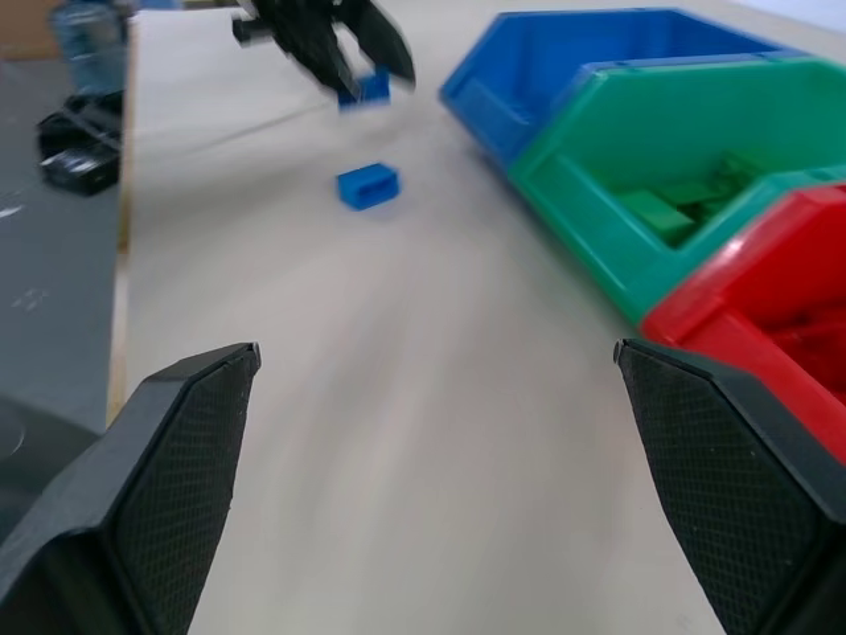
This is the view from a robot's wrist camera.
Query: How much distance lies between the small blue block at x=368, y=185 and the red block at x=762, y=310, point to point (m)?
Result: 0.200 m.
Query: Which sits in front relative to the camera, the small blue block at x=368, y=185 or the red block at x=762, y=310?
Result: The red block.
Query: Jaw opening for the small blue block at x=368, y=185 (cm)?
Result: 2.1 cm.
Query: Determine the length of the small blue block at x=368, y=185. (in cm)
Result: 3.4 cm.
